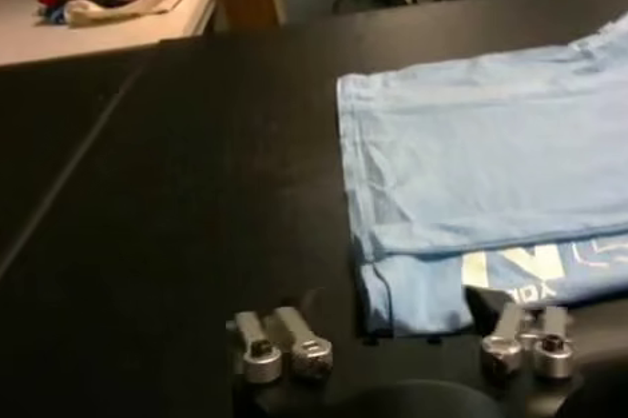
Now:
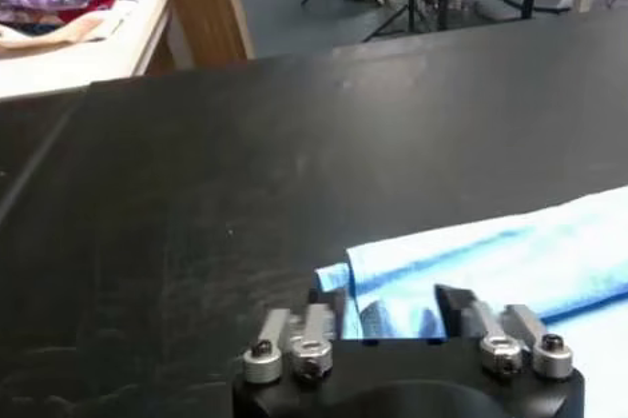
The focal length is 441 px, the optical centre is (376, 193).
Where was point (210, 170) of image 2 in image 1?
[257, 94]
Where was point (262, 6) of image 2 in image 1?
[296, 7]
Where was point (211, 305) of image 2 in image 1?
[259, 169]
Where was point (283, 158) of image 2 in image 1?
[314, 86]
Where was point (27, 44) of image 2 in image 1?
[107, 15]
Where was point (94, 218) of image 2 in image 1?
[170, 123]
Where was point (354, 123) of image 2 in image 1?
[371, 64]
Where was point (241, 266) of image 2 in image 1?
[280, 148]
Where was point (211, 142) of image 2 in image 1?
[257, 77]
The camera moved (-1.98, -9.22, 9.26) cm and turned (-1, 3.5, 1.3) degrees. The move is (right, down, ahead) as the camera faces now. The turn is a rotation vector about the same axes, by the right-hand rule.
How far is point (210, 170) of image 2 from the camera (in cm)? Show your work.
Same point in image 1: (257, 94)
Lens distortion: small
Corrected for the turn = (257, 94) rotated by (1, -3.5, -1.3) degrees = (225, 87)
Disparity in y = 87 - 170 = -83 px
Pixels from centre = 87 - 193 = -106 px
Depth = (focal length · move down - pixels from centre · move ahead) / disparity = (441 · (-9.22) - (-106) · 9.26) / (-83) = (-4066.02 - (-981.56)) / (-83) = -3084.46 / (-83) = 37.2 cm
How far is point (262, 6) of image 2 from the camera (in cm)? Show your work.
Same point in image 1: (296, 7)
Lens distortion: small
Corrected for the turn = (296, 7) rotated by (1, -3.5, -1.3) degrees = (263, -3)
Disparity in y = -3 - 6 = -9 px, too small to triangulate
Depth by eye ≈ 316.5 cm
